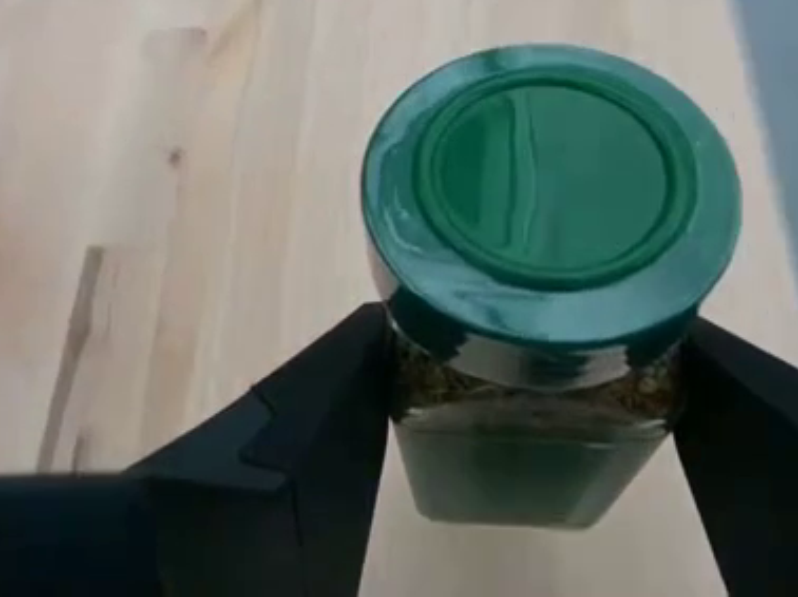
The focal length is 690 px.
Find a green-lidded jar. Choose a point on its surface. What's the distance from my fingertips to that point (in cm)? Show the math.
Where the fingertips would meet: at (533, 339), depth ~ 10.9 cm
Green-lidded jar: at (552, 193), depth ~ 7.9 cm
Ahead = object depth - fingertip depth = 7.9 - 10.9 = -3.0 cm
Right of the fingertips ~ -0.1 cm
Down from the fingertips ~ -2.2 cm
Straight-line distance = sqrt(ahead**2 + right**2 + down**2) = sqrt((-3.0)**2 + (-0.1)**2 + (-2.2)**2) = 3.7 cm
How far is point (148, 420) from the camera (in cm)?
33.8
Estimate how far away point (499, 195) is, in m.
0.079
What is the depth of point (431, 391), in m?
0.089
